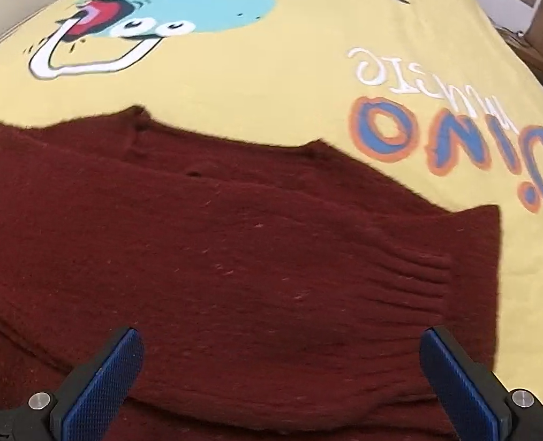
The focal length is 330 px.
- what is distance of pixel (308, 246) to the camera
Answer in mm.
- around 224 mm
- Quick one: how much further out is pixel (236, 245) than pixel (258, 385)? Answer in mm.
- around 47 mm
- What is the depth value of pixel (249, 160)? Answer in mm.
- around 276 mm
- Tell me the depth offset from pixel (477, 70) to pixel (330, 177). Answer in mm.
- around -239 mm
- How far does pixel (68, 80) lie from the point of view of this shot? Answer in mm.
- around 371 mm
